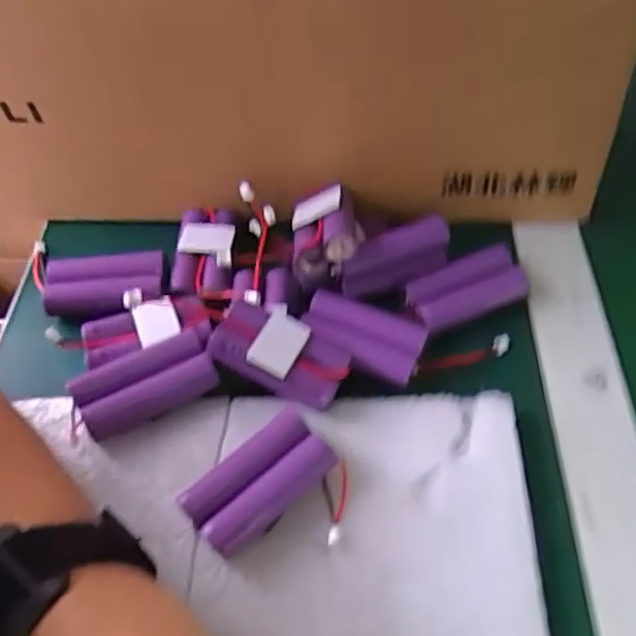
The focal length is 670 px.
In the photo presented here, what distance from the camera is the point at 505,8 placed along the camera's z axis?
29.6cm

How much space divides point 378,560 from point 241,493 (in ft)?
0.215

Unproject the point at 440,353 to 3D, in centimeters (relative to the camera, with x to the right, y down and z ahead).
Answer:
(6.7, 1.9, 36.1)

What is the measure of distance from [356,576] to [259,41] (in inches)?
10.13

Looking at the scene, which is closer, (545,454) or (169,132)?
(545,454)

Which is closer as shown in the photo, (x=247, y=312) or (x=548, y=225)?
(x=247, y=312)

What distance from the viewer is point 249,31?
0.335 meters

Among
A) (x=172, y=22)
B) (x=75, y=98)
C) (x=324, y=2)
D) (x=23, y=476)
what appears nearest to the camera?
(x=23, y=476)

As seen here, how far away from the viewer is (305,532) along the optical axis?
0.293 meters

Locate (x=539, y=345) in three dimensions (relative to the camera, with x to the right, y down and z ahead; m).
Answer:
(0.120, 0.015, 0.356)

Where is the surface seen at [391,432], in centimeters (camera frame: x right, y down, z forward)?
(3.6, 5.6, 32.5)

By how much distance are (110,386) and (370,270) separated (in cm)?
15.2

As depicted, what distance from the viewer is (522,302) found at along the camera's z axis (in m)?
0.374

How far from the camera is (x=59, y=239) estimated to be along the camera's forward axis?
1.448 feet

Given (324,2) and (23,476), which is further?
(324,2)

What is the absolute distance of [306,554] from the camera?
0.288 meters

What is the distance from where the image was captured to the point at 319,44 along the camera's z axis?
0.335 metres

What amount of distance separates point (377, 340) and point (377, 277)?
48 millimetres

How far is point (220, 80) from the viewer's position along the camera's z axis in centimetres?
37.1

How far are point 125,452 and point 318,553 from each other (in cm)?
10.5

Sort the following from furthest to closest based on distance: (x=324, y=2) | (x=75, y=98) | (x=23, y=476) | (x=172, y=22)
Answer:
(x=75, y=98), (x=172, y=22), (x=324, y=2), (x=23, y=476)

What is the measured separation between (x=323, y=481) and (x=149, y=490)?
0.080m

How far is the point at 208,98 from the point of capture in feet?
1.259
